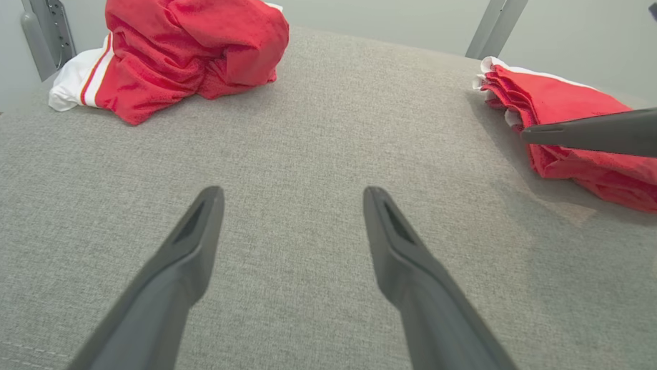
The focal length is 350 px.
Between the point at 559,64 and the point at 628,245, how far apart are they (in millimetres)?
715

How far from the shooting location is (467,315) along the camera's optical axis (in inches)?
2.77

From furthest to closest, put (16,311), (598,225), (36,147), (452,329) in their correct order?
(598,225)
(36,147)
(16,311)
(452,329)

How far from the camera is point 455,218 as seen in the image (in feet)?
0.866

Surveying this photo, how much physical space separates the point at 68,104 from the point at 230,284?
0.716ft

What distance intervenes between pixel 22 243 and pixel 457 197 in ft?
0.970

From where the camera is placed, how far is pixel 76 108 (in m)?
0.272

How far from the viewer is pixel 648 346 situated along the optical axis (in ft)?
0.772

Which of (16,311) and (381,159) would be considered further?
(381,159)

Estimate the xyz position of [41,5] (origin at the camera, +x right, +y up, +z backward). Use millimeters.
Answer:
(-627, 396, -664)

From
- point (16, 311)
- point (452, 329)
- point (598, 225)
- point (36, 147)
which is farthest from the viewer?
point (598, 225)

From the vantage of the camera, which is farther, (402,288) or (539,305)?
(539,305)

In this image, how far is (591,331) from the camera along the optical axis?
0.763ft

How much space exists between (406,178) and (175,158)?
177 millimetres

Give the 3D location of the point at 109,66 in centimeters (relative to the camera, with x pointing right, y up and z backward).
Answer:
(-19.2, 10.4, -28.0)

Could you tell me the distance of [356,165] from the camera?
27.9 centimetres

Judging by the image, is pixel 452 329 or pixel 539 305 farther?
pixel 539 305

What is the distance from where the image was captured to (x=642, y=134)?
0.194 m

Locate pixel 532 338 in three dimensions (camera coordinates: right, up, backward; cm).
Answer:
(12.1, -9.2, -22.2)

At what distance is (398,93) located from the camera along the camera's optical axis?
37.3 cm

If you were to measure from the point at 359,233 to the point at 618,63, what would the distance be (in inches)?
36.47

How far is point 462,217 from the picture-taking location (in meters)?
0.266

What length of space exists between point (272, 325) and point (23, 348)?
13.5 cm
